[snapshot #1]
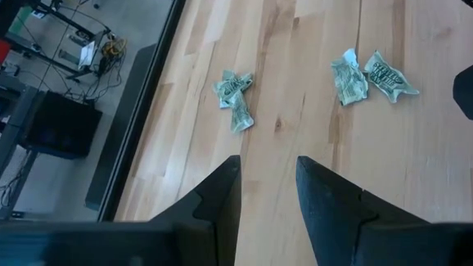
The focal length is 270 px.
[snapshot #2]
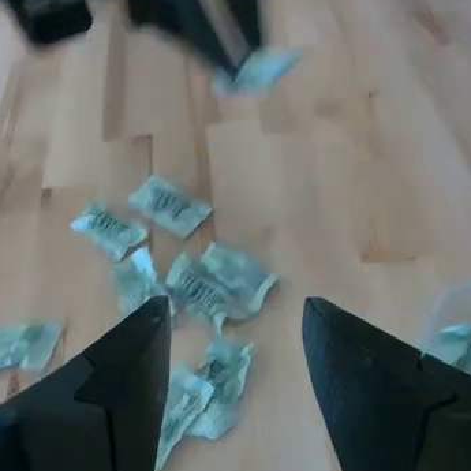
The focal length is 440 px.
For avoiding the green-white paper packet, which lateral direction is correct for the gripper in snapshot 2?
Right.
